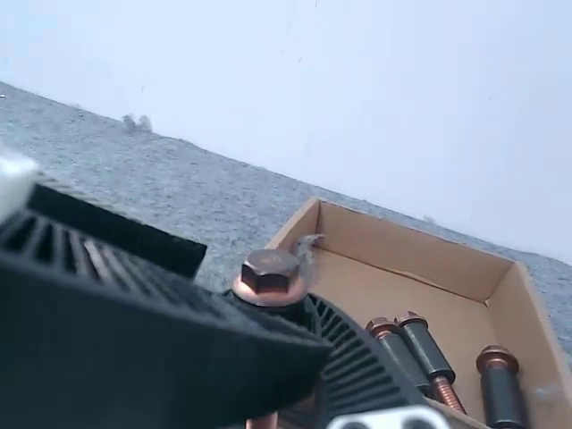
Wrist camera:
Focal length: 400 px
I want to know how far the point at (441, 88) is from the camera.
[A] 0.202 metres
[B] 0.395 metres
[B] 0.395 metres
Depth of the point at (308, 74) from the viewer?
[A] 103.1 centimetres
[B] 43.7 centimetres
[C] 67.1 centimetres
[B] 43.7 centimetres
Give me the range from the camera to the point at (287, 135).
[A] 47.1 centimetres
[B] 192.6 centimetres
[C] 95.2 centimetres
[A] 47.1 centimetres
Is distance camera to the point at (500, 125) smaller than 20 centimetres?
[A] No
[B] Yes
[A] No
